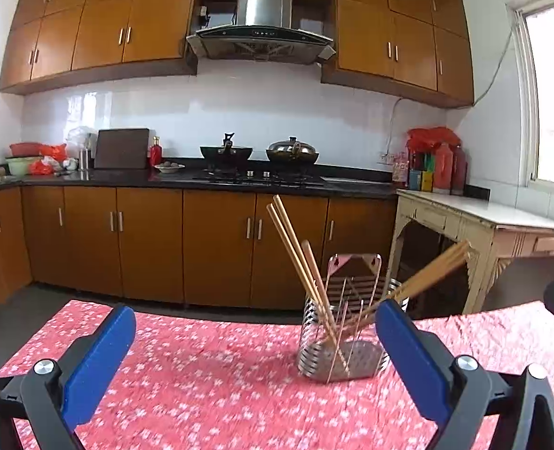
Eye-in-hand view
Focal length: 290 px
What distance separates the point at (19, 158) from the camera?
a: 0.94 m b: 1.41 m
b
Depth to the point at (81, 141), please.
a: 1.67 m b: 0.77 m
a
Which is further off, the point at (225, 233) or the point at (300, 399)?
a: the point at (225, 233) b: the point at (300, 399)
a
